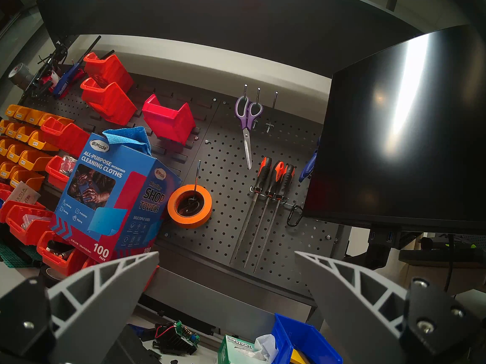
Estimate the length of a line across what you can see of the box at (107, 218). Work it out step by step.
Real size ~ 23.5 cm
Endpoints: (90, 256), (138, 151)
Apparent size = sqrt((138 - 90)**2 + (256 - 151)**2) = 115 px
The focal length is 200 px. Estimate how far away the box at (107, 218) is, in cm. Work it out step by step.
Depth = focal length * real size / apparent size = 200 * 23.5 / 115 = 40.9 cm
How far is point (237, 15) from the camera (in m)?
0.531
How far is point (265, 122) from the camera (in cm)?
62.8
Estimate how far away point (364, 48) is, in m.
0.468
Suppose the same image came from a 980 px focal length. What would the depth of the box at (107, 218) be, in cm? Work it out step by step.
Depth = focal length * real size / apparent size = 980 * 23.5 / 115 = 200.3 cm
